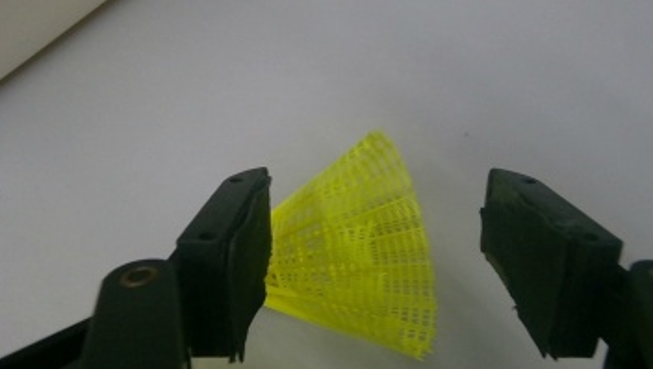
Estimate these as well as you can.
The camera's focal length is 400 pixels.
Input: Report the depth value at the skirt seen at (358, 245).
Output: 5.3 in
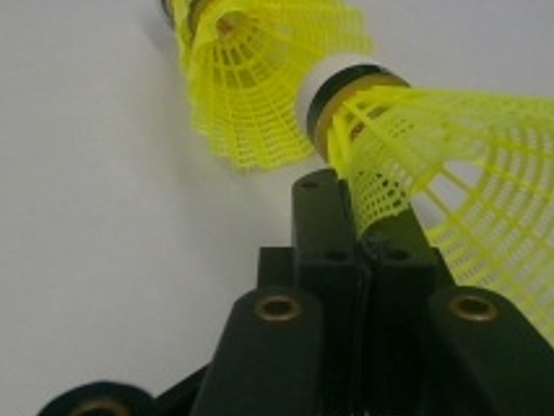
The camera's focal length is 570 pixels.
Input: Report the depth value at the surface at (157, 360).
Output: 6.1 in
